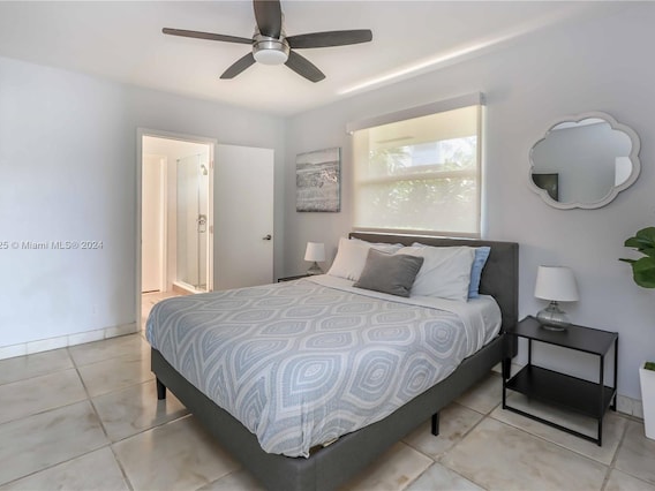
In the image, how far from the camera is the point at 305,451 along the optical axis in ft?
4.60

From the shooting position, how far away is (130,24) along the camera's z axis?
2553 millimetres

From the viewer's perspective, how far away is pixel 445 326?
2.18 meters

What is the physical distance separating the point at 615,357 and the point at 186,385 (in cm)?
271

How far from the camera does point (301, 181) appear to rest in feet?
15.8

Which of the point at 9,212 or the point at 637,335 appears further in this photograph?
the point at 9,212

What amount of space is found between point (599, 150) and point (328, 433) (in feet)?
8.25

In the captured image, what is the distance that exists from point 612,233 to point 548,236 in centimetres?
38

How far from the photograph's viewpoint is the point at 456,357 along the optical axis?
2211 millimetres

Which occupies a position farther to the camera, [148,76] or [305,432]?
[148,76]

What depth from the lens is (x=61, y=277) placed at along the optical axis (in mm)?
3477

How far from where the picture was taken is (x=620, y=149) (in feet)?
7.93

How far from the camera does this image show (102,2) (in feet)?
7.52

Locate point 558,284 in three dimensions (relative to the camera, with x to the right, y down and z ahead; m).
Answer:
(1.52, 0.25, 2.45)

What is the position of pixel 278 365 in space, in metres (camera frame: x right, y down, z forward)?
(-0.20, 0.49, 1.50)

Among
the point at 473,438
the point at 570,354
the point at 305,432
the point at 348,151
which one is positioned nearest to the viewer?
the point at 305,432

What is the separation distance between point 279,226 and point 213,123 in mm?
1576

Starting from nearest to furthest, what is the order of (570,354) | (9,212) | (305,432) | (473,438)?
1. (305,432)
2. (473,438)
3. (570,354)
4. (9,212)

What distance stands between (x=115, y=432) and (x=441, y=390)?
1.92m

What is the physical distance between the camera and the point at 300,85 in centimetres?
377

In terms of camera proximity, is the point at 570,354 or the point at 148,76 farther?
the point at 148,76

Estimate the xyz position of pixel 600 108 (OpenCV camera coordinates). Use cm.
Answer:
(183, -92, 250)

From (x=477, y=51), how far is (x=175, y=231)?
4970 mm
